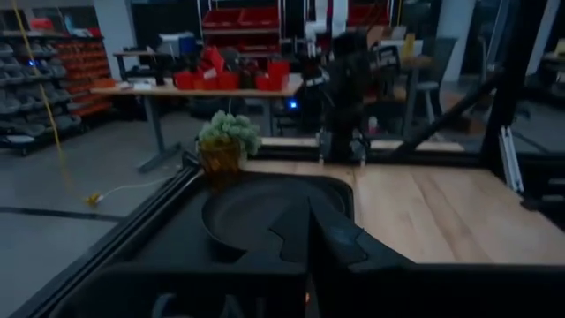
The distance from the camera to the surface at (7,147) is 336 centimetres.
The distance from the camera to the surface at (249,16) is 381 centimetres.
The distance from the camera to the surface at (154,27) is 450 centimetres.
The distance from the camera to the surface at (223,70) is 232 centimetres.
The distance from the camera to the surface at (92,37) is 418 centimetres.
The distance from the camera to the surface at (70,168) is 296 centimetres.
